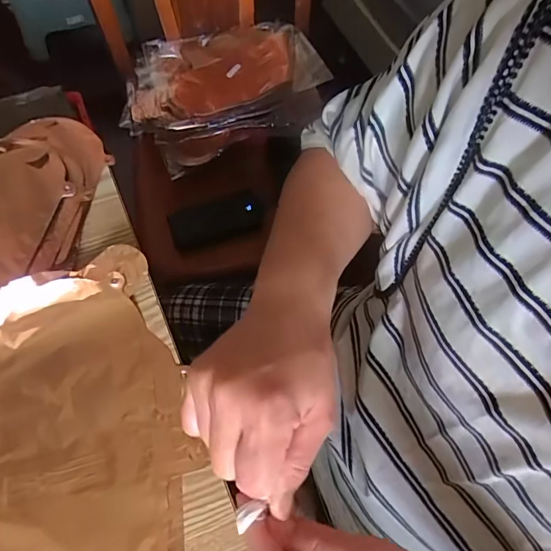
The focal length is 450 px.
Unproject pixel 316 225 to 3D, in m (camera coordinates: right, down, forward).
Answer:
(0.030, -0.037, 0.331)

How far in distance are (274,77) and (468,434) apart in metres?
0.718

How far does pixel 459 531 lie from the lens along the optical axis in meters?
0.332

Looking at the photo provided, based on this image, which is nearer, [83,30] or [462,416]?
[462,416]

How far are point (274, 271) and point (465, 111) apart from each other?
0.486 ft

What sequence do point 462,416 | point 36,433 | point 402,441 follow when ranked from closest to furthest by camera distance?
point 462,416
point 36,433
point 402,441

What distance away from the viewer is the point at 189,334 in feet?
1.974

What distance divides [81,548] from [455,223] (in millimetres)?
314

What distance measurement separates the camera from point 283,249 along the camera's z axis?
1.054ft

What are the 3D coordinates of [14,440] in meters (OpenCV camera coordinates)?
(-0.185, 0.117, 0.317)

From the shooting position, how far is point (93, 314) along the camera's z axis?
0.353 metres

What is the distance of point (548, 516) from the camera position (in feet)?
0.823

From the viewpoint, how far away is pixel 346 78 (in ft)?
6.459

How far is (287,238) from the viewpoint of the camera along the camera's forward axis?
32.9cm

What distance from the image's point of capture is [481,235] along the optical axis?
0.255 metres

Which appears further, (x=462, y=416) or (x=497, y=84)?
(x=462, y=416)

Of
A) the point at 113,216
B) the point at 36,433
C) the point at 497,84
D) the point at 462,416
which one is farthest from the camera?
the point at 113,216

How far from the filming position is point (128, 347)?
34.5 centimetres

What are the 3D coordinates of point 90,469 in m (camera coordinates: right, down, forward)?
(-0.128, 0.134, 0.309)

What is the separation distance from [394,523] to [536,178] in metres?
0.293

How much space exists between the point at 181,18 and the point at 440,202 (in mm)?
813

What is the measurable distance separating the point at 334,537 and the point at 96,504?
16.6 centimetres

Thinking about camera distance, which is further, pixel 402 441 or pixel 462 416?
pixel 402 441
